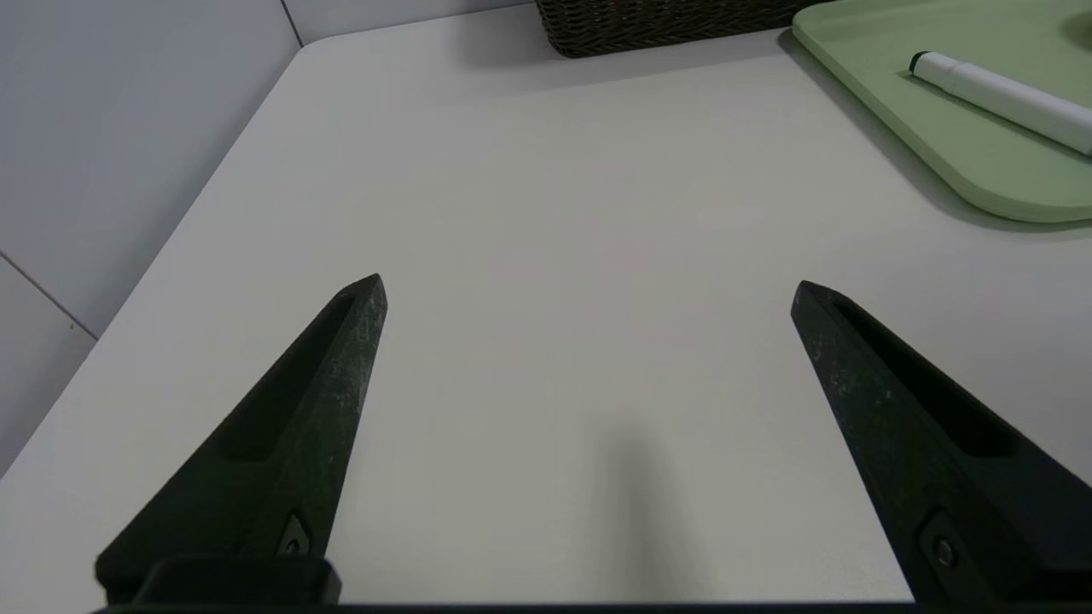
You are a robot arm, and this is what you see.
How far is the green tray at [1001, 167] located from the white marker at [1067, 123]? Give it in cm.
3.9 cm

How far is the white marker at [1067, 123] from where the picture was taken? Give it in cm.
26.4 cm

